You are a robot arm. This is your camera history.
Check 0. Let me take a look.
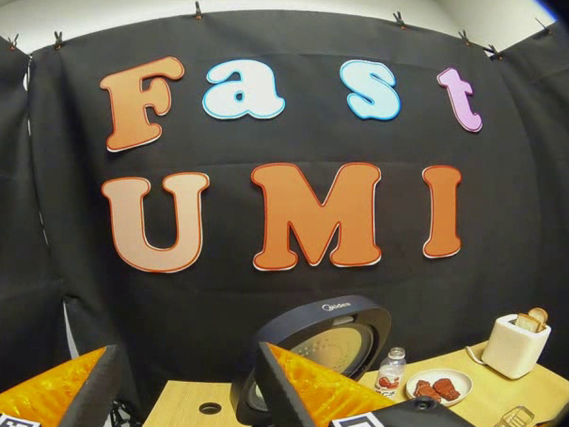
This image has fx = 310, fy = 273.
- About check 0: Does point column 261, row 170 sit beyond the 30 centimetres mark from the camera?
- yep
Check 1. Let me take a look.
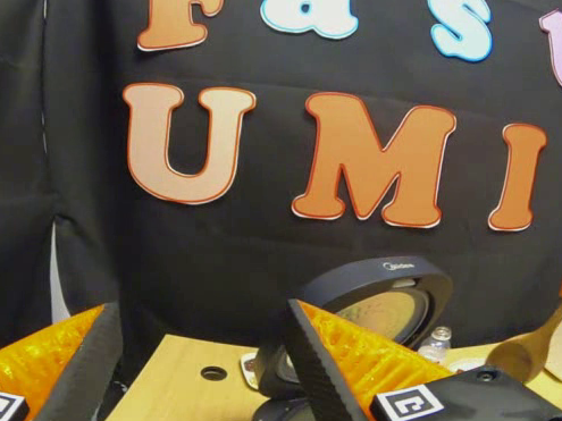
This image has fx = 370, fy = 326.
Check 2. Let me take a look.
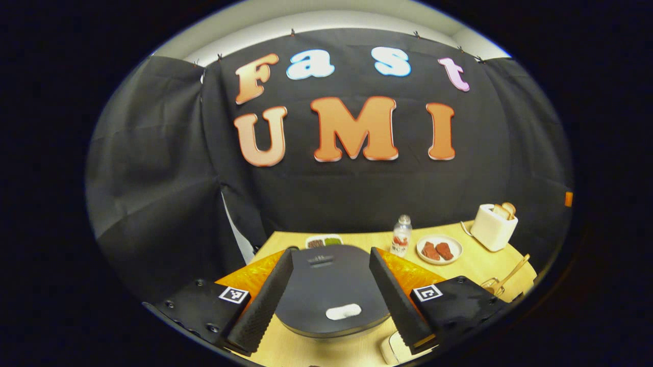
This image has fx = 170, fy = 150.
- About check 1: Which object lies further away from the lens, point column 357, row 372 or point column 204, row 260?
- Point column 204, row 260, it's more distant.
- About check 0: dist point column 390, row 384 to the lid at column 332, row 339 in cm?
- roughly 37.2 centimetres
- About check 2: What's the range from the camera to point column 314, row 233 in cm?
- It's roughly 77.9 centimetres from the lens.
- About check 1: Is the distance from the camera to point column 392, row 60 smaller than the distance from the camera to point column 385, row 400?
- nope
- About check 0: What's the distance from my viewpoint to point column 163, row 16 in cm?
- Its depth is about 79.4 centimetres.
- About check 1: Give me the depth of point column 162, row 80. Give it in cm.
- I'd say 76.6 centimetres.
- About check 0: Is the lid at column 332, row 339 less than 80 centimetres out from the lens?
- yep
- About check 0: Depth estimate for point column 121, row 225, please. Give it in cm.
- Depth: 77.1 centimetres.
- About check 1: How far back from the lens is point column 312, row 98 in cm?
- The camera is 76.5 centimetres from point column 312, row 98.
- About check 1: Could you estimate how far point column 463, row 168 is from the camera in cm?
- About 80.7 centimetres from the camera.
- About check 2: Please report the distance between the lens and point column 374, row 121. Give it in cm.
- Depth: 60.8 centimetres.
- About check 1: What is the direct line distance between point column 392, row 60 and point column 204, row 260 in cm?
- The distance is about 70.2 centimetres.
